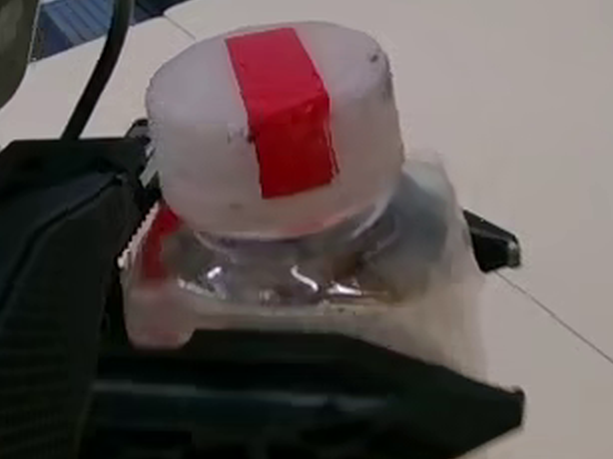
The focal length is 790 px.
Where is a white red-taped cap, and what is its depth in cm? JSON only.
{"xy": [276, 138], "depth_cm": 10.5}
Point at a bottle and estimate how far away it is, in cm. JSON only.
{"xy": [298, 222], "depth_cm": 11.0}
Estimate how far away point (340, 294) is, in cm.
11.9
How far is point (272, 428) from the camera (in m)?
0.110
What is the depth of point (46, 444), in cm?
7.3
